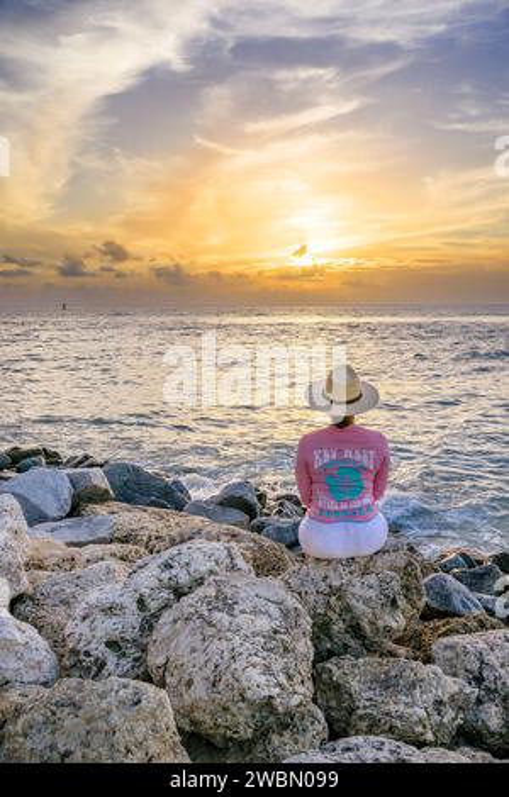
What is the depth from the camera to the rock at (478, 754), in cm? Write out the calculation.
Opposite edges: (457, 751), (506, 761)
Physical span across the line of sight ≈ 25.5 cm
Span in the image = √((506 - 457)² + (761 - 751)²) = 50 px
Focal length ≈ 760 px
Distance = focal length × physical span / span in the image = 760 × 25.5 / 50 = 387.6 cm
